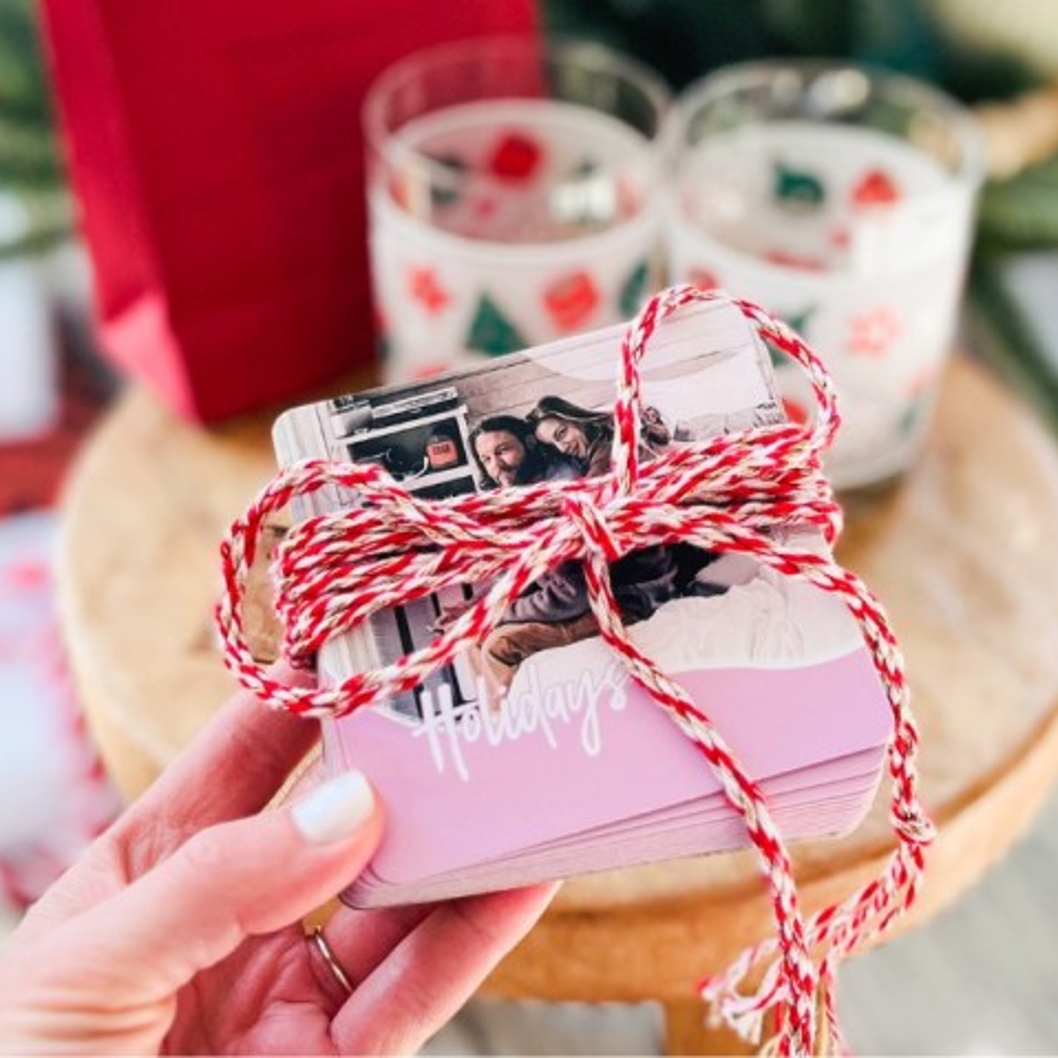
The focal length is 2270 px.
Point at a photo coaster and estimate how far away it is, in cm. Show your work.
Location: (548, 670)
Edge pixels: (513, 356), (650, 860)
Apparent size = sqrt((650 - 513)**2 + (860 - 356)**2) = 522 px
True size ~ 10.3 cm
Depth = focal length * true size / apparent size = 2270 * 10.3 / 522 = 44.8 cm
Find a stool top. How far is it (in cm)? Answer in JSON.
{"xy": [906, 542], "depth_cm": 59.5}
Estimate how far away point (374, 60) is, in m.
0.59
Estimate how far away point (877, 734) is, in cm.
44.9
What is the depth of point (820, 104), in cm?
61.5
